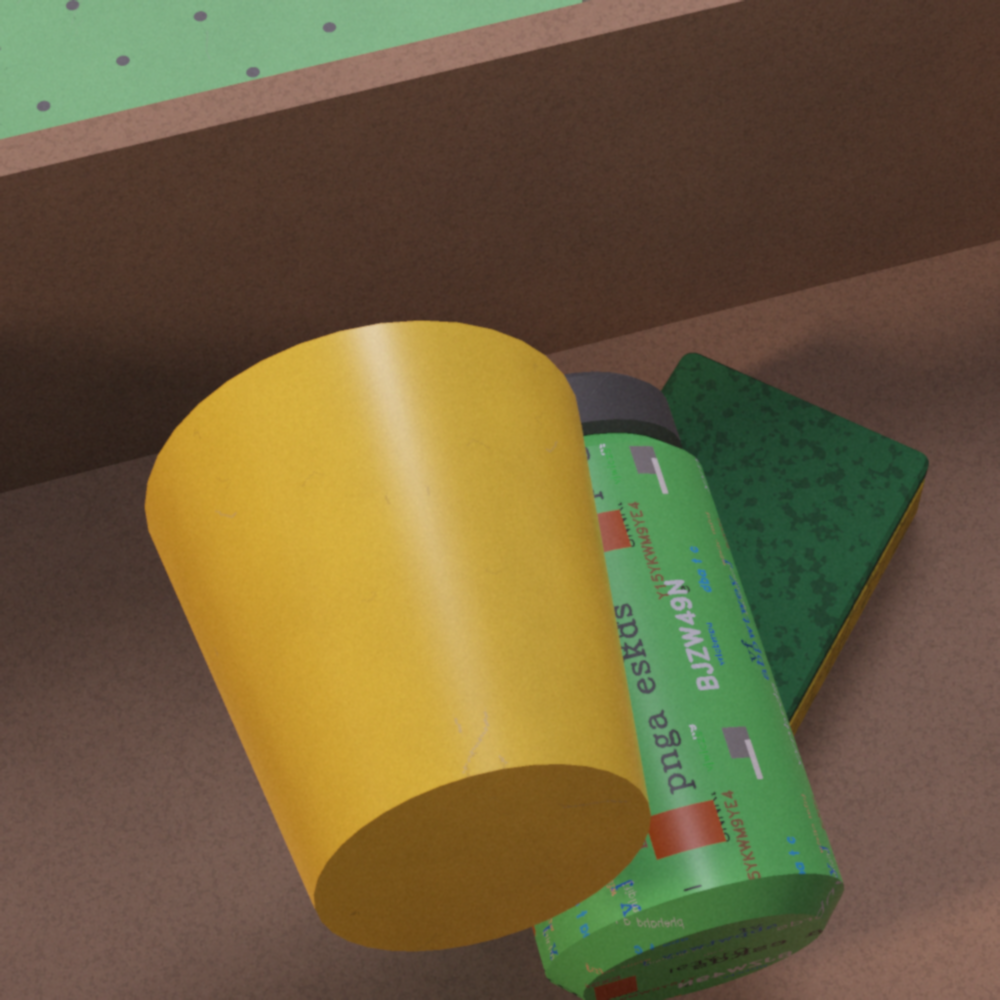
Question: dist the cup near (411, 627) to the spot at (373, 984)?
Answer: 15.4 centimetres

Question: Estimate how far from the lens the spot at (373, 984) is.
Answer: 54.2 centimetres

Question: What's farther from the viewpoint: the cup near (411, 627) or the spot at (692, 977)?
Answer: the spot at (692, 977)

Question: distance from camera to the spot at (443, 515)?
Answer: 42.5 centimetres

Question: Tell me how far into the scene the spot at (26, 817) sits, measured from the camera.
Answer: 56.4 centimetres

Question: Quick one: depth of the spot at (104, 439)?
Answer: 60.2 centimetres

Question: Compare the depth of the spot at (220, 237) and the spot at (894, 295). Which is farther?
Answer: the spot at (894, 295)

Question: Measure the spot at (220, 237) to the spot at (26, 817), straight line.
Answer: 14.0 centimetres

